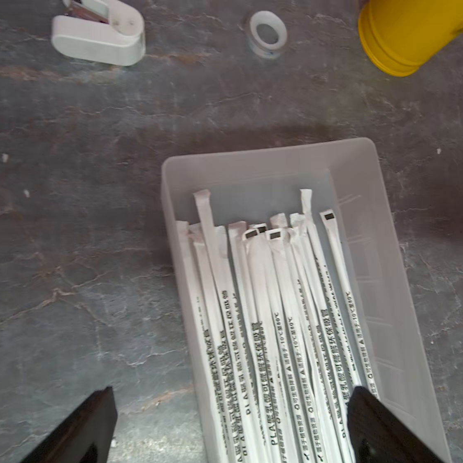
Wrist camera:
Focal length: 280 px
Prompt: Quick check: fingertips to the yellow cup at pixel (406, 29), along the approach axis, how far?
Response: 10.8 inches

Prompt: How far must I push the gripper forward so the fingertips line up with the storage box at pixel (252, 180)?
Response: 7.3 inches

Prompt: Please state the horizontal and vertical adjustment that aligns the gripper's axis with the yellow cup at pixel (406, 29).
Response: right 7.0 inches, up 5.6 inches

Prompt: From the jaws, how far left or right is the storage box at pixel (252, 180)?
Response: right 0.8 inches

